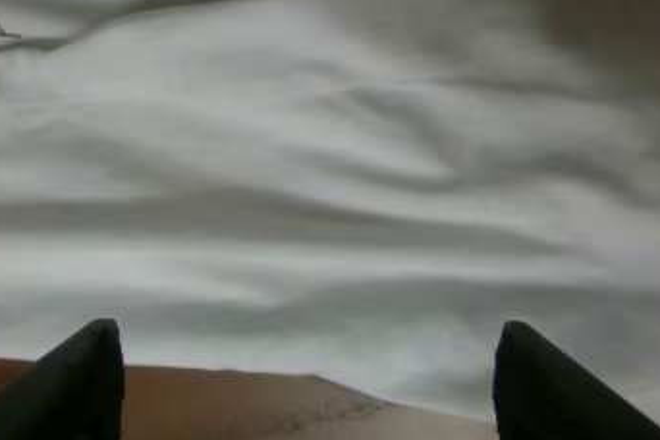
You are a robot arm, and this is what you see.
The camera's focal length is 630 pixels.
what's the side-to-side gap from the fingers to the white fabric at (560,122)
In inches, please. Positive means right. +2.4
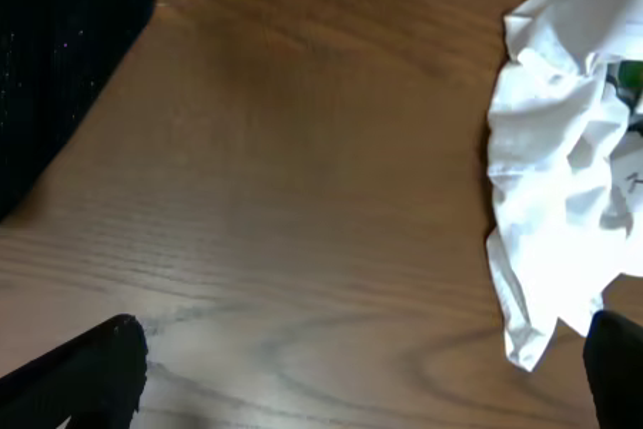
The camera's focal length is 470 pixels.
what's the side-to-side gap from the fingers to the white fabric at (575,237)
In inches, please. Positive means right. +6.4
